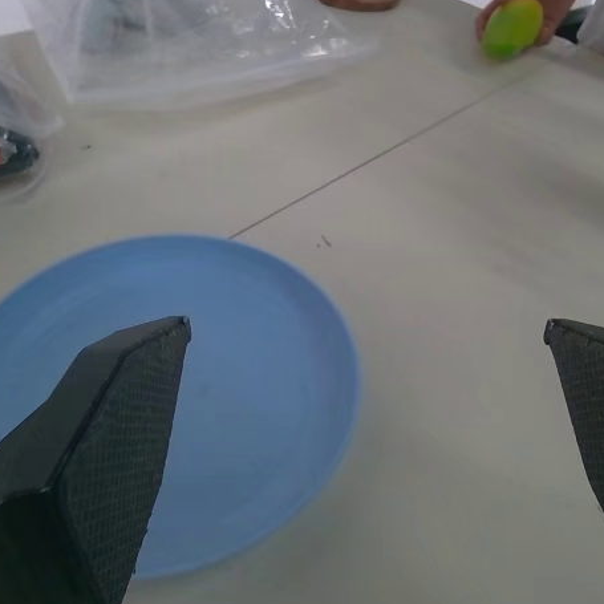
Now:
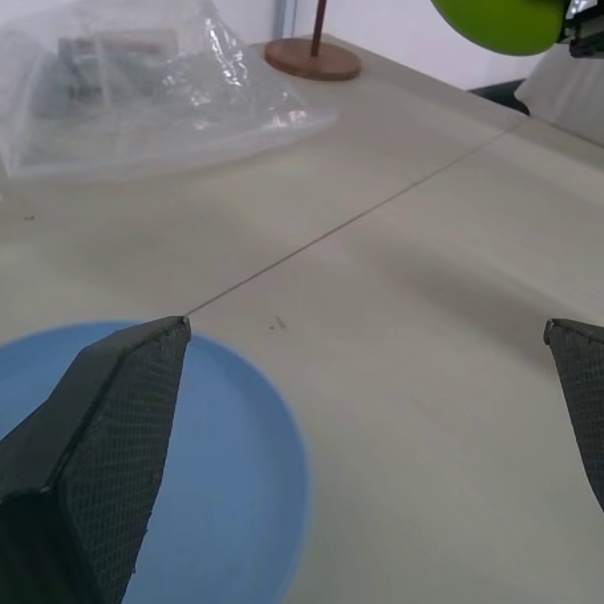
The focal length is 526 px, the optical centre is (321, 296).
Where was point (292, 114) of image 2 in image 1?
[333, 42]
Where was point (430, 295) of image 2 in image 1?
[471, 216]
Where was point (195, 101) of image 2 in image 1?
[238, 30]
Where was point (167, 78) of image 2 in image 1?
[211, 7]
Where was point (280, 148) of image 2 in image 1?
[321, 77]
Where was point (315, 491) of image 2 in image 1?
[364, 383]
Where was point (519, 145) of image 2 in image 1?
[564, 73]
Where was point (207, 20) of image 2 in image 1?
out of view
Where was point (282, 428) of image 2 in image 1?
[333, 327]
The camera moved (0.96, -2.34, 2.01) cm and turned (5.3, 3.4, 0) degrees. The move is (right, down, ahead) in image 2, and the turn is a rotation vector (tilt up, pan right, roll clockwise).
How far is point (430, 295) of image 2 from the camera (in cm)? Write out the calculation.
Match in image 1: (471, 216)
Lens distortion: small
Corrected for the turn = (471, 216) rotated by (-5.3, -3.4, 0) degrees = (436, 266)
Shift in y = 266 - 295 = -29 px
Pixels from centre = 266 - 296 = -30 px
Depth = (focal length · move down - pixels from centre · move ahead) / shift = (526 · (-2.34) - (-30) · 2.01) / (-29) = (-1230.84 - (-60.3)) / (-29) = -1170.54 / (-29) = 40.4 cm
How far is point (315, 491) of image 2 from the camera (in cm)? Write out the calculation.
Match in image 1: (364, 383)
Lens distortion: small
Corrected for the turn = (364, 383) rotated by (-5.3, -3.4, 0) degrees = (333, 434)
Shift in y = 434 - 491 = -57 px
Pixels from centre = 434 - 296 = 138 px
Depth = (focal length · move down - pixels from centre · move ahead) / shift = (526 · (-2.34) - 138 · 2.01) / (-57) = (-1230.84 - 277.38) / (-57) = -1508.22 / (-57) = 26.5 cm
